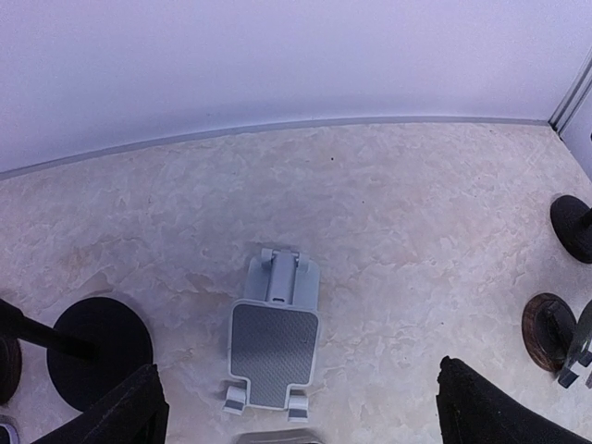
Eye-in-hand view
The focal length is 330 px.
[INFO] the empty grey holder located at (273, 342) depth from viewpoint: 22.3 centimeters.
[INFO] estimated depth of the spot at (462, 240): 34.1 centimeters.
[INFO] additional distance the spot at (144, 138) beyond the spot at (320, 417): 18.8 centimeters.
